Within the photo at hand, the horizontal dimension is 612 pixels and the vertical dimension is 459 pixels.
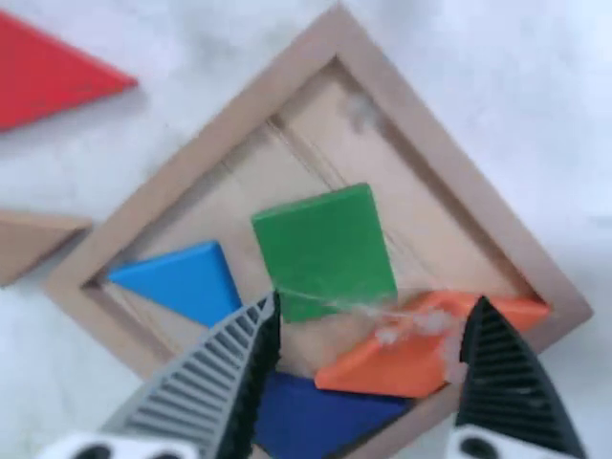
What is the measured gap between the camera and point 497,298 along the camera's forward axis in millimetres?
137

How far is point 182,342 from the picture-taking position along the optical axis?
5.75 inches

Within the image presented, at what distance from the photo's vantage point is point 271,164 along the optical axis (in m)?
0.132

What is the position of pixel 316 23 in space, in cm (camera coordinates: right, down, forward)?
(0.3, -5.5, 11.6)

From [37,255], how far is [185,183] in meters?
0.052

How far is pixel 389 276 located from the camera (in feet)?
0.442

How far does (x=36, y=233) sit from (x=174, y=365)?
0.075m

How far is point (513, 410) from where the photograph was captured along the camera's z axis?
0.083 metres

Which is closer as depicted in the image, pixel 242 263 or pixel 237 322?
pixel 237 322

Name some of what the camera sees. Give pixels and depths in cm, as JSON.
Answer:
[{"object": "green square", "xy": [325, 248], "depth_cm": 13.3}, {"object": "square wooden tray", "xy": [421, 144], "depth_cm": 12.7}, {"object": "light blue triangle", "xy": [182, 282], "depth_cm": 13.7}]

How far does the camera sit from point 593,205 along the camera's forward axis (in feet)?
0.424

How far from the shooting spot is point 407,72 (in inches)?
4.85

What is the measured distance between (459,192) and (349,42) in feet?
0.175

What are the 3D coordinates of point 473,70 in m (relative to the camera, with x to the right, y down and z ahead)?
(0.047, -0.045, 0.122)

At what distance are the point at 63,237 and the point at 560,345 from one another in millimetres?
163

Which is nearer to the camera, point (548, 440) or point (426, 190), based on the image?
point (548, 440)

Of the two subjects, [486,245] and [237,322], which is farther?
[486,245]

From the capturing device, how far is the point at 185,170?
131 millimetres
